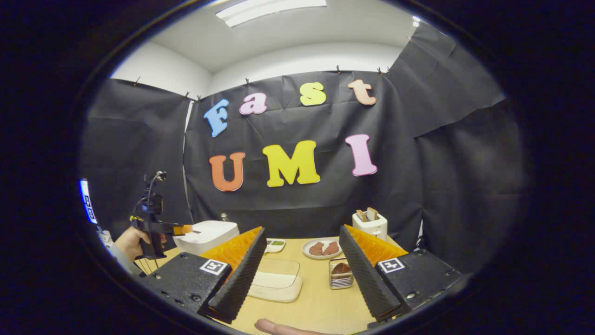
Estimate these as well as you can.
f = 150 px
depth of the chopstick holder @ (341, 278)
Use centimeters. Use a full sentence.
The z-distance from the camera to the chopstick holder @ (341, 278) is 31.7 centimetres.
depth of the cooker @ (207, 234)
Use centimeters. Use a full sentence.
The z-distance from the camera to the cooker @ (207, 234) is 44.5 centimetres.
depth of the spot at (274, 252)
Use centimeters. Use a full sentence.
The z-distance from the camera to the spot at (274, 252) is 62.3 centimetres.
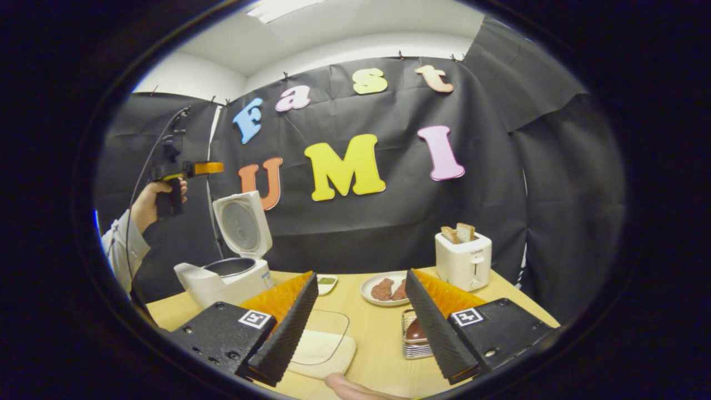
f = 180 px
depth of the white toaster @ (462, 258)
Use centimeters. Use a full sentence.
The z-distance from the camera to the white toaster @ (462, 258) is 36.6 centimetres.
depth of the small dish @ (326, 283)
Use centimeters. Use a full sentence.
The z-distance from the camera to the small dish @ (326, 283) is 58.8 centimetres.
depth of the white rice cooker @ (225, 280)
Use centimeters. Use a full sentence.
The z-distance from the camera to the white rice cooker @ (225, 280) is 30.9 centimetres.
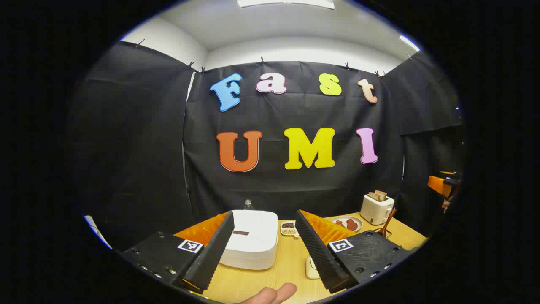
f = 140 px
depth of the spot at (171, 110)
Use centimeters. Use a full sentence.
The z-distance from the camera to the spot at (171, 110) is 75.0 centimetres.
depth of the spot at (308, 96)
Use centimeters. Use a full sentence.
The z-distance from the camera to the spot at (308, 96) is 87.2 centimetres.
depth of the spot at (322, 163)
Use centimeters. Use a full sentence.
The z-distance from the camera to the spot at (322, 163) is 84.9 centimetres.
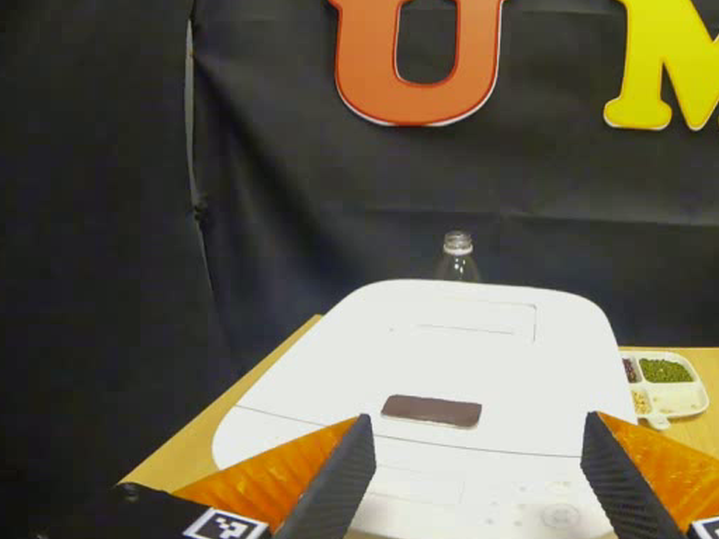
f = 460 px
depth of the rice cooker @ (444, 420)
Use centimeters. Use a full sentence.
The z-distance from the camera to the rice cooker @ (444, 420) is 20.8 centimetres.
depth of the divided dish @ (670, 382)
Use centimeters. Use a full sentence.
The z-distance from the camera to the divided dish @ (670, 382) is 44.0 centimetres.
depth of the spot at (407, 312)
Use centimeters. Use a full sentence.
The z-distance from the camera to the spot at (407, 312) is 33.9 centimetres.
